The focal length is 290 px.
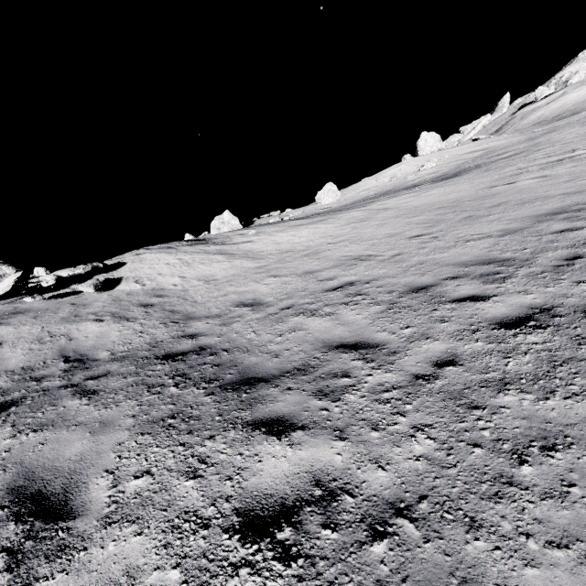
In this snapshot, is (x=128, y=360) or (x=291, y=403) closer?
(x=291, y=403)

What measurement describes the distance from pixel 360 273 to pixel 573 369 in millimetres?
5636

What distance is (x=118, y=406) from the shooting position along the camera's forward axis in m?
4.40

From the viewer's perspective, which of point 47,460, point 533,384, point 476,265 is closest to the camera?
point 533,384

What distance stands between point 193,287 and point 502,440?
10.3 m

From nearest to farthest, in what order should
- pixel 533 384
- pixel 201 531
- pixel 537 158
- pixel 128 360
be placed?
pixel 201 531, pixel 533 384, pixel 128 360, pixel 537 158

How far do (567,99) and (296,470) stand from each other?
94.1 m

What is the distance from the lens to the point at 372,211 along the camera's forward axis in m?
17.8

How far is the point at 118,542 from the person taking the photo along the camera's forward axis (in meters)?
2.51

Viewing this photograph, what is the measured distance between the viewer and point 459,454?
2.63 meters

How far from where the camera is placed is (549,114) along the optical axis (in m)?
59.4

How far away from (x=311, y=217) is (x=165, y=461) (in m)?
20.2

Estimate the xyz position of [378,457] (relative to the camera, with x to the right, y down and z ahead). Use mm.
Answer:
(815, 1564, 2789)

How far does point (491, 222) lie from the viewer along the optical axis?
9.50 meters

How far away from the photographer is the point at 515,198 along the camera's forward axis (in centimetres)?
1158

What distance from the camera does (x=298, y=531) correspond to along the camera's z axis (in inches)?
91.8

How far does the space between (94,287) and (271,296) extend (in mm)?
7432

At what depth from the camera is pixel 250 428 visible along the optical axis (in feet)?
11.4

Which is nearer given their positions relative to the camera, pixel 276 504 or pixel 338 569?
pixel 338 569

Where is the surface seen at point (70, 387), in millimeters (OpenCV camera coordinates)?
(-3979, 1698, 5250)

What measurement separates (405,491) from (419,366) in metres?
1.77

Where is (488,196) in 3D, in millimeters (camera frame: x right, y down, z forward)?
(8908, -4402, 13352)

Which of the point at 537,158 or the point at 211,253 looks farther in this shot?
the point at 537,158
